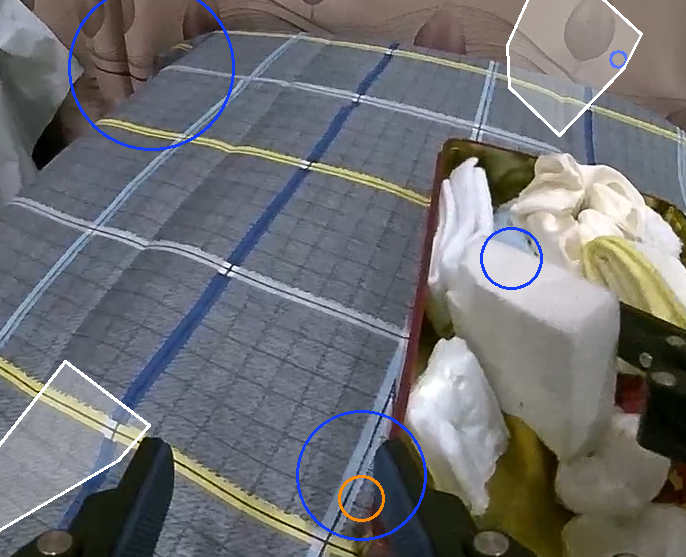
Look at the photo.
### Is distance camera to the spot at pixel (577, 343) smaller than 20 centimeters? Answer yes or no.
yes

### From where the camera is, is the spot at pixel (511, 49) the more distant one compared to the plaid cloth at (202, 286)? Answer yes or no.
yes

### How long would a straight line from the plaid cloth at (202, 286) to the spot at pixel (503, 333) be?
about 15.8 centimeters

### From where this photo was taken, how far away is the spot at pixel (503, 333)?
about 17.7 centimeters

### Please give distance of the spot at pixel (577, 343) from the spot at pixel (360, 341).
about 11.5 centimeters

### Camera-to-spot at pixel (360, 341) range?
about 24.0 centimeters

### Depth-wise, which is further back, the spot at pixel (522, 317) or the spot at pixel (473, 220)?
the spot at pixel (473, 220)

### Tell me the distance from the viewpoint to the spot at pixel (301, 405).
about 21.5 centimeters

